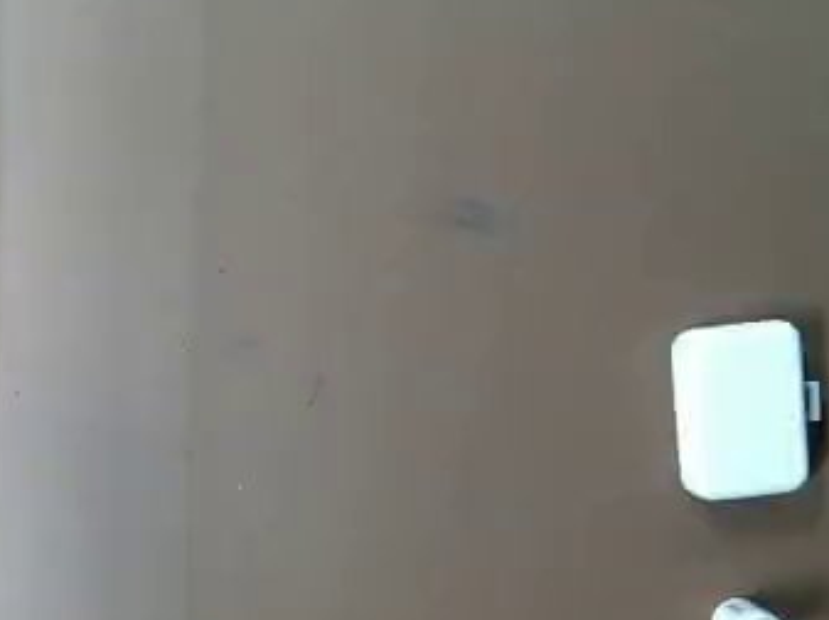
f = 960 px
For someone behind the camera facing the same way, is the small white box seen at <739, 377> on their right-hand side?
yes
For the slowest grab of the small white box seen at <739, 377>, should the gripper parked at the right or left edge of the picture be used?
left
